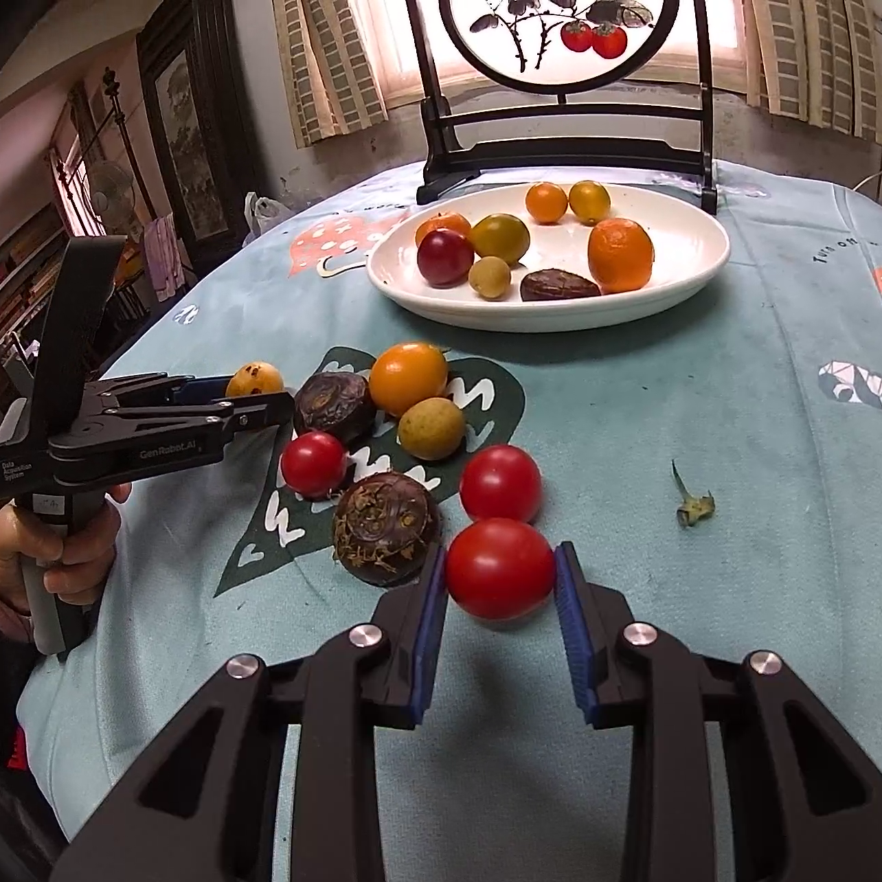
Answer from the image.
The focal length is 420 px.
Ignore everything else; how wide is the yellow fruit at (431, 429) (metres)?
Around 0.028m.
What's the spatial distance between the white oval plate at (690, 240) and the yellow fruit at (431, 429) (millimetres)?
Around 243mm.
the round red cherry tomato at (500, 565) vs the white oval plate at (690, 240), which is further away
The white oval plate.
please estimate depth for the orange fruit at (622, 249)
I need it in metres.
Around 0.207m.
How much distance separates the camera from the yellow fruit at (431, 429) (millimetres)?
Around 168mm.
